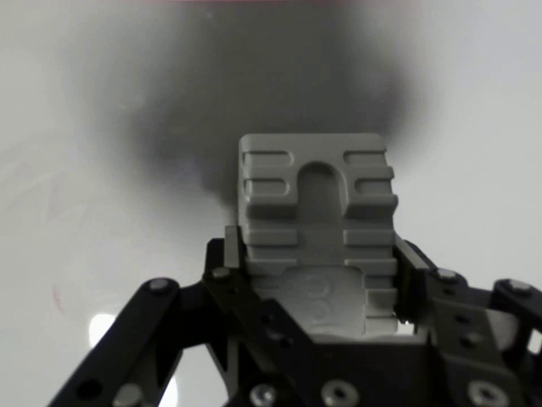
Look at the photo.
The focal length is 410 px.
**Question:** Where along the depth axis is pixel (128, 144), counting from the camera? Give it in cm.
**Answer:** Maybe 19.4 cm.

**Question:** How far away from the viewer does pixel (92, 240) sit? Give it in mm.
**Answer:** The camera is 205 mm from pixel (92, 240).

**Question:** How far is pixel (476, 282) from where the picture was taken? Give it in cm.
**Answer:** Close to 26.0 cm.

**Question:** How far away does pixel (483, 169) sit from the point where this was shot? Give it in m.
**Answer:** Looks like 0.238 m.

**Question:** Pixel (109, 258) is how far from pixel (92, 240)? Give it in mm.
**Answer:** Close to 13 mm.

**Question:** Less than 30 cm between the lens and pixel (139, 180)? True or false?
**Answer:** true

